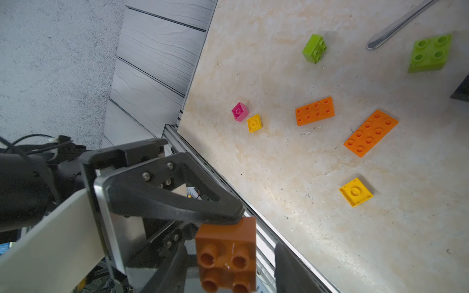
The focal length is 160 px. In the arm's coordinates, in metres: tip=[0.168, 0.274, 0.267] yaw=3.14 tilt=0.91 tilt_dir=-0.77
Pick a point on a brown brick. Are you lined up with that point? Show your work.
Brown brick: at (226, 256)
Where the gripper would land if it went straight down: (232, 248)
Error right in the picture ≈ 0.006 m, after correcting for the viewing angle (in raw pixels, the point is left of the landing spot)
Error up in the picture ≈ 0.002 m
Picture right, in the arm's axes = (cos(yaw), sin(yaw)) = (cos(3.14), sin(3.14)) = (-1.000, 0.002)
Picture up, in the arm's axes = (-sin(yaw), cos(yaw)) = (-0.002, -1.000)
Move = error right × picture right + error up × picture up = 0.006 × (-1.000, 0.002) + 0.002 × (-0.002, -1.000) = (-0.006, -0.002) m
Target = tip + move = (0.168, 0.274) + (-0.006, -0.002) = (0.162, 0.272) m
Length of the move = √((-0.006)² + (-0.002)²) = 0.006 m
Lined up (within 0.02 m)? 0.006 < 0.02, so yes
